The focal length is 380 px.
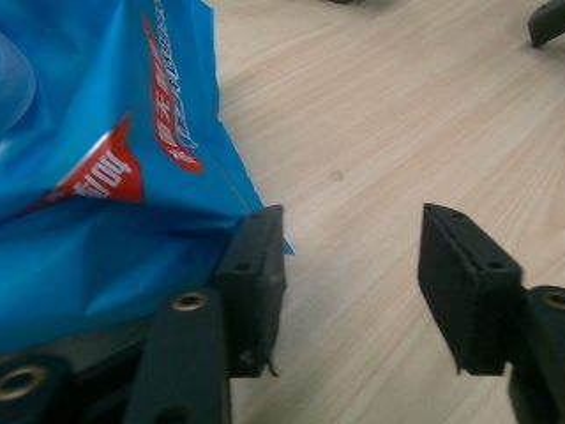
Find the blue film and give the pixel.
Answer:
(75, 204)

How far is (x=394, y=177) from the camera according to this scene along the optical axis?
16.6cm

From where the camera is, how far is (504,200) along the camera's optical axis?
0.166 metres

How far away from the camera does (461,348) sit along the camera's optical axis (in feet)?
0.245

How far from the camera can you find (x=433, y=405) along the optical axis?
4.73 inches

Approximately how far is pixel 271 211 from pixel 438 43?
189mm

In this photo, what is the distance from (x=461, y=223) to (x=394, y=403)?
0.223 ft

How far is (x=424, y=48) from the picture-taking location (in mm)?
218

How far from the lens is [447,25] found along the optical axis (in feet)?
0.765

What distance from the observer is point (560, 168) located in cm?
18.0

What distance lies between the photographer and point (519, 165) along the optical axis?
17.8cm

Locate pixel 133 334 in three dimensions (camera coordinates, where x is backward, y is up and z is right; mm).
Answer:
(-111, -34, -41)

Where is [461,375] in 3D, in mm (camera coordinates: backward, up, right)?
(-125, -56, 61)

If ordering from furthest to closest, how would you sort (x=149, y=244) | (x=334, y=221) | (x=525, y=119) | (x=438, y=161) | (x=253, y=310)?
(x=525, y=119) > (x=438, y=161) > (x=334, y=221) > (x=149, y=244) > (x=253, y=310)

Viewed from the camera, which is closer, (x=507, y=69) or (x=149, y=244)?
(x=149, y=244)

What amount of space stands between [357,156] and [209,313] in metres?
0.121

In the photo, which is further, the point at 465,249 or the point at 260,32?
the point at 260,32

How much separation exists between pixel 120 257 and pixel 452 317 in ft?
0.260
